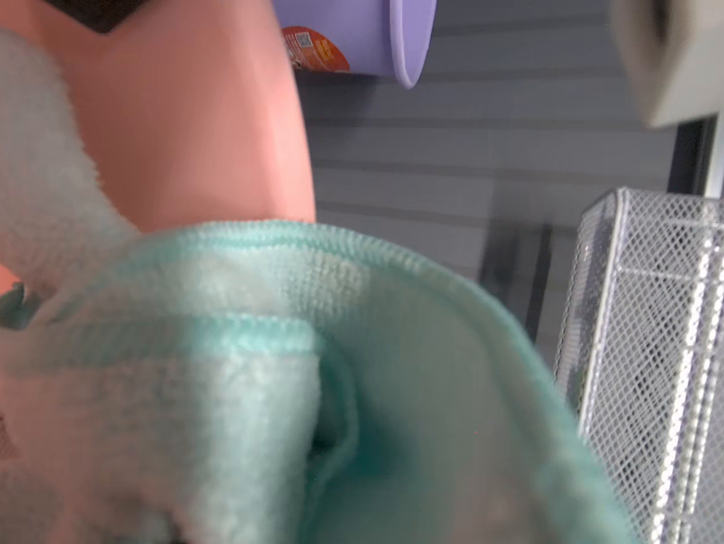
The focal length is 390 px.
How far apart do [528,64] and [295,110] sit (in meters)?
0.56

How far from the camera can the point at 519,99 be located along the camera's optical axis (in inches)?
21.64

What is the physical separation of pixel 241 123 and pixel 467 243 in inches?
18.96

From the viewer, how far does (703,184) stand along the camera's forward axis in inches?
18.84

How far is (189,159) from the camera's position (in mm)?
78

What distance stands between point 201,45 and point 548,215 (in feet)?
1.68

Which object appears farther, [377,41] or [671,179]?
[671,179]

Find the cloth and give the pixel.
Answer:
(213, 388)

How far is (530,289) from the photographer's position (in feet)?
1.69

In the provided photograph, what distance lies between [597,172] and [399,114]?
9.49 inches

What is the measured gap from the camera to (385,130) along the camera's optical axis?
577 millimetres

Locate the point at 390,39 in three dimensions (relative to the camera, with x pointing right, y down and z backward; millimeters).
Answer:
(19, -176, -334)

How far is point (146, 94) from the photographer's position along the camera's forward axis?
76 millimetres

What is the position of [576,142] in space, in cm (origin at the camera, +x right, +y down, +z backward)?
(23.9, -14.1, -53.1)

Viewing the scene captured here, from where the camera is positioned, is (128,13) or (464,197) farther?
(464,197)

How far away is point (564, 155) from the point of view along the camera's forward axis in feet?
1.74

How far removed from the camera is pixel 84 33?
7.5 centimetres

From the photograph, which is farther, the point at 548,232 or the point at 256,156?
the point at 548,232
